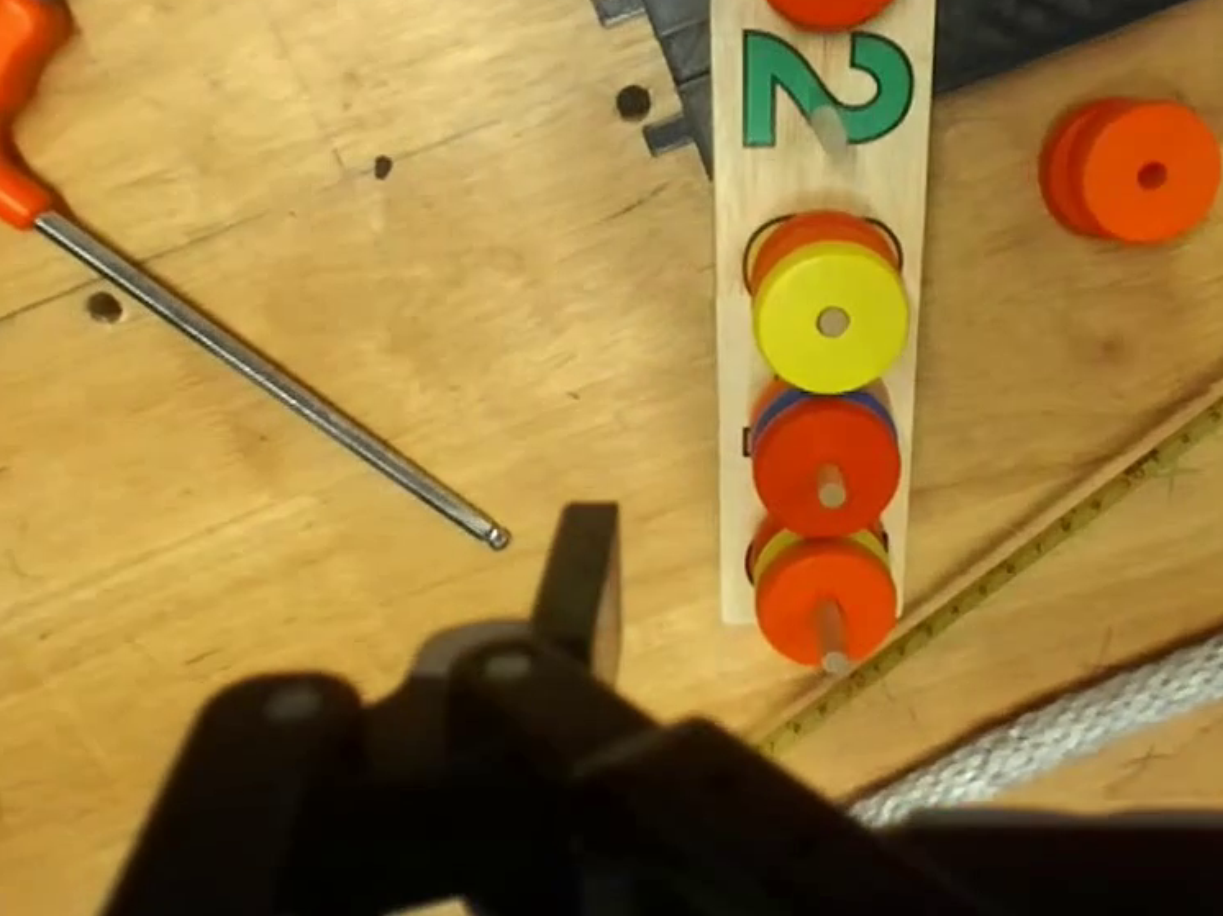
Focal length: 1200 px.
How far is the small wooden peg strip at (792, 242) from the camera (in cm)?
30.6
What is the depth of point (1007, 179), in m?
0.327
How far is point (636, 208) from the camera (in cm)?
32.9
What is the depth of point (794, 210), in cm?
30.2
